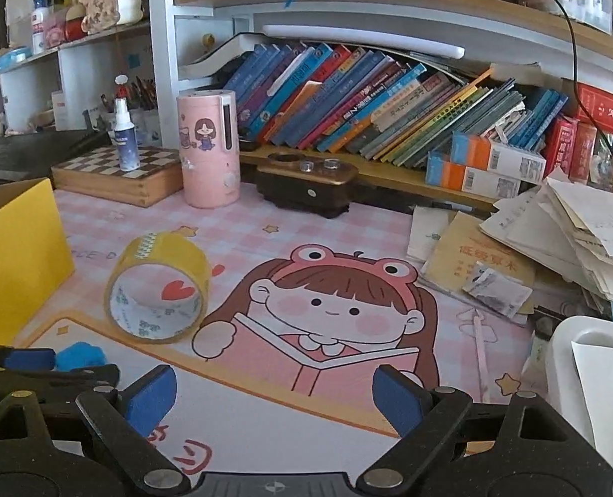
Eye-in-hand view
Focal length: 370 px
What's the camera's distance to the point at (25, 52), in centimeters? From the lens, the point at (25, 52) is about 83.3 centimeters away.
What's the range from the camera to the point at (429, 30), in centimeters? Seen from the camera, the point at (429, 30) lies at a depth of 53.4 centimeters.
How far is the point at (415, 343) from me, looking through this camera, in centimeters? Relative to the camera, the point at (415, 343) sits at a depth of 31.0 centimeters.
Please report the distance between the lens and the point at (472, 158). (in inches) The depth of the point at (472, 158) is 19.6 inches.
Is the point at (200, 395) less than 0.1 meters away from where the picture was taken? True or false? false
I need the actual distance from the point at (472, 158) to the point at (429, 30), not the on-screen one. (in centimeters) The vector from the point at (472, 158) to the point at (429, 30) has a length of 24.4 centimeters.
